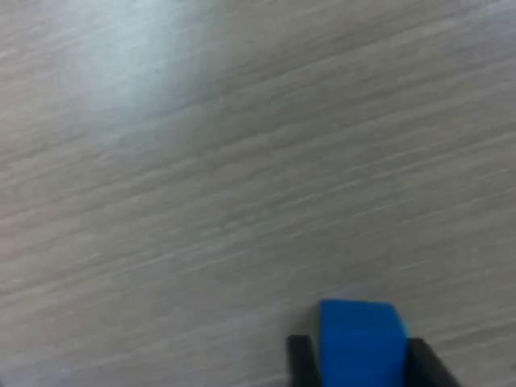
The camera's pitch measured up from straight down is 9°.
